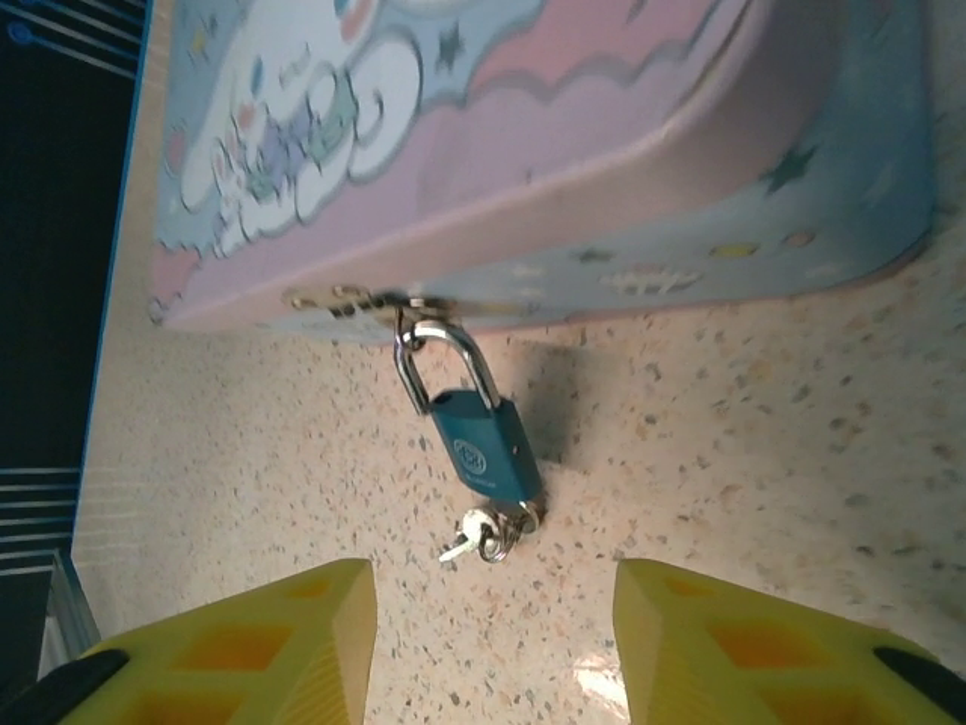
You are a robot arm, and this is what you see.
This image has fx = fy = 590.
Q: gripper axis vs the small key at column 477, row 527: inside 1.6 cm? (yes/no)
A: No.
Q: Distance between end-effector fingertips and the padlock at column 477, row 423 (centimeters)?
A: 4.4 cm.
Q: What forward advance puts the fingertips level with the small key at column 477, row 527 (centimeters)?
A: 5.7 cm.
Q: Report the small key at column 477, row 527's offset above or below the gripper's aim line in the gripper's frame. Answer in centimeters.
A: Down: 3.8 cm.
